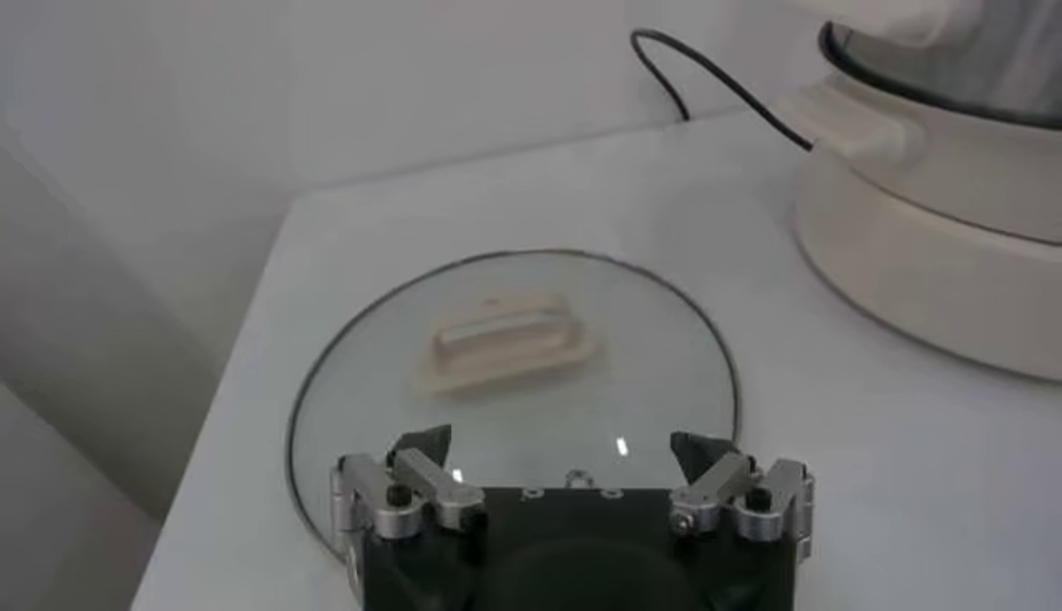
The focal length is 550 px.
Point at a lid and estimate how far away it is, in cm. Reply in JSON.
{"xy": [543, 349], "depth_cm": 32.2}
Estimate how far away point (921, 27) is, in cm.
24.2
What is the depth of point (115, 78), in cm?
50.3
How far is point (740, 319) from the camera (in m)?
0.373
